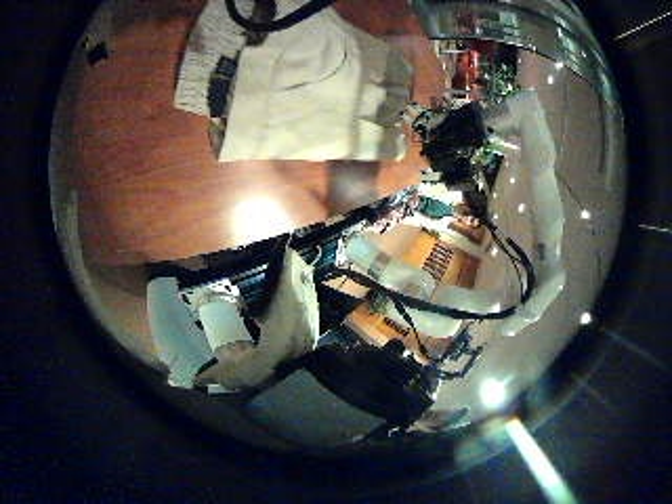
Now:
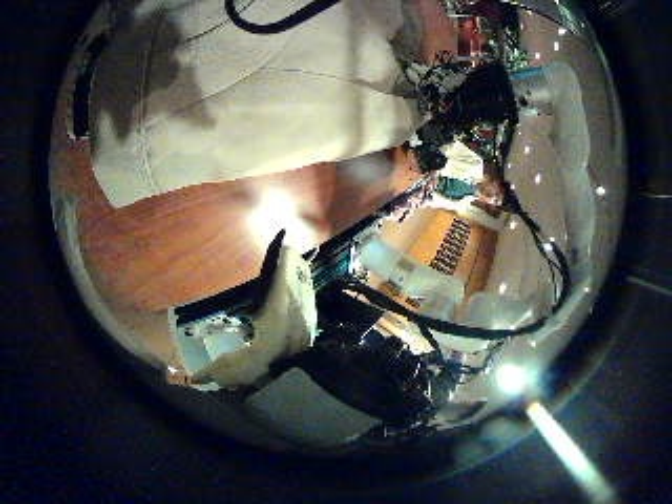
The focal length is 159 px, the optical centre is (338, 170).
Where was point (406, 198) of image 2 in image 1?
[388, 210]
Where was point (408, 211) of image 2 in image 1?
[389, 223]
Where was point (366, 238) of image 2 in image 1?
[352, 234]
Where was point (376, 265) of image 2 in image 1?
[360, 258]
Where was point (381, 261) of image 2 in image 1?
[363, 253]
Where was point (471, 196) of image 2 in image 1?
[450, 217]
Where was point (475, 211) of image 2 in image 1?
[456, 236]
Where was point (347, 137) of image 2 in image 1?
[351, 146]
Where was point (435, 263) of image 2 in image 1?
hidden
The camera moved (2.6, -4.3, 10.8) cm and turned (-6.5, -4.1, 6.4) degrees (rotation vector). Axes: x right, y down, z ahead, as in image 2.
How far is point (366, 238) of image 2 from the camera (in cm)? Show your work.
Same point in image 1: (352, 234)
Lens distortion: small
Without the rotation = (352, 234) rotated by (6.5, 4.1, -6.4) degrees = (369, 212)
Disparity in y = 212 − 238 = -26 px
Pixels from centre = 212 − 170 = 42 px
Depth = (focal length × move down − pixels from centre × move ahead) ÷ disparity = (159 × (-4.3) − 42 × 10.8) ÷ (-26) = (-683.7 − 453.6) ÷ (-26) = -1137.3 ÷ (-26) = 43.7 cm
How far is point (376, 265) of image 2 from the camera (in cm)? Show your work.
Same point in image 1: (360, 258)
Lens distortion: too large to triangulate
Depth by eye ≈ 38.5 cm
